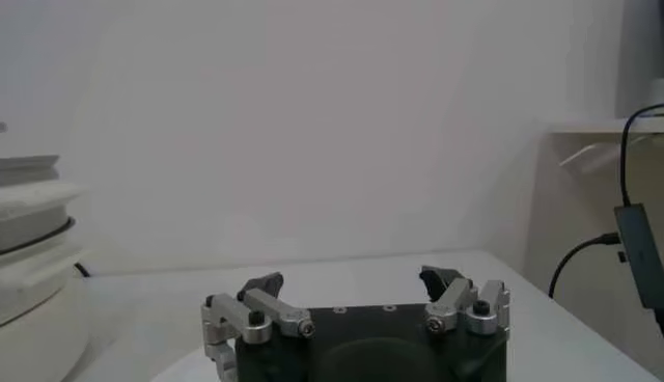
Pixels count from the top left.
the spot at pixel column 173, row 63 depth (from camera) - 55.5 cm.
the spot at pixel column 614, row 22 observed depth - 54.9 cm.
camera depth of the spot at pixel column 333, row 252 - 63.3 cm.
